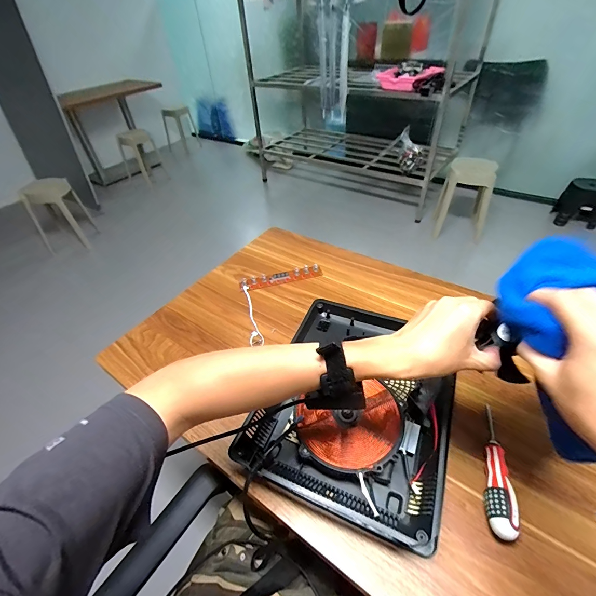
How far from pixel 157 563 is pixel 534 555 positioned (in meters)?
0.518

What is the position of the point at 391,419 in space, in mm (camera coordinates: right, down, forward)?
(136, 177, 459)

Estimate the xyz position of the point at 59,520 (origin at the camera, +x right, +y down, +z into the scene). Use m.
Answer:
(-0.165, 0.154, 0.219)

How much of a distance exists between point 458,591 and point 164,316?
2.212 feet

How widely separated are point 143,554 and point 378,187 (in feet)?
8.636

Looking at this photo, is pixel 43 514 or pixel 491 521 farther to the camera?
pixel 491 521

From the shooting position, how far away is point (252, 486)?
453 mm

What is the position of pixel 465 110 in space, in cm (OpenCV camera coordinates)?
(120.2, -133.9, 226.2)

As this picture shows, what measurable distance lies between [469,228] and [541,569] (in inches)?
89.53

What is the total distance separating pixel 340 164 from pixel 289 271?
211.4cm

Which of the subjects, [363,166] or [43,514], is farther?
[363,166]

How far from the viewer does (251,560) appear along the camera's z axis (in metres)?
0.522

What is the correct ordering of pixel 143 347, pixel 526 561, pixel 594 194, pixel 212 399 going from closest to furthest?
pixel 212 399
pixel 526 561
pixel 143 347
pixel 594 194

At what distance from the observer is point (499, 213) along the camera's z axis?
2179 millimetres

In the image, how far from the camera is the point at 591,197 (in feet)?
6.793

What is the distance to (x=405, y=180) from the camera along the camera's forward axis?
91.74 inches

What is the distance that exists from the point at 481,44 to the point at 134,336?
9.046ft

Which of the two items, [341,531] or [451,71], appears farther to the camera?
[451,71]

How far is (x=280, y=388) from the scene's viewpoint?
32.0cm

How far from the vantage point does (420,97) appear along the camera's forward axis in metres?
1.782

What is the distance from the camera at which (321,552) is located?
15.81 inches

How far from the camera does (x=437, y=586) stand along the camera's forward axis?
1.209ft

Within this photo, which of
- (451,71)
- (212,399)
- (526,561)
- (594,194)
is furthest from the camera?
(594,194)
